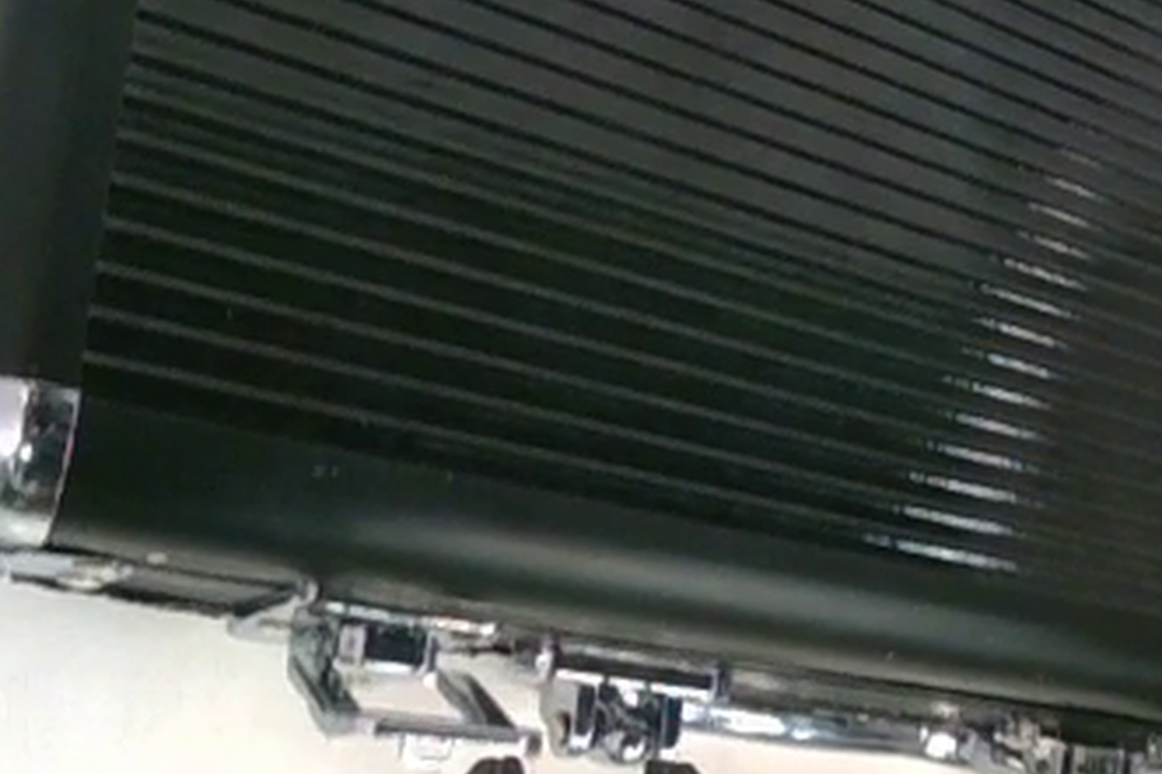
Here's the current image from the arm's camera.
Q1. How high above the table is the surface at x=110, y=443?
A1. 6.6 cm

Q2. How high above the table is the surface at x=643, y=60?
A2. 6.3 cm

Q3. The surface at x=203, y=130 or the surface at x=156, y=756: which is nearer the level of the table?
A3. The surface at x=156, y=756

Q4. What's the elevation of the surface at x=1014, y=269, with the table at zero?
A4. 6.4 cm

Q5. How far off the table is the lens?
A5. 23.5 cm

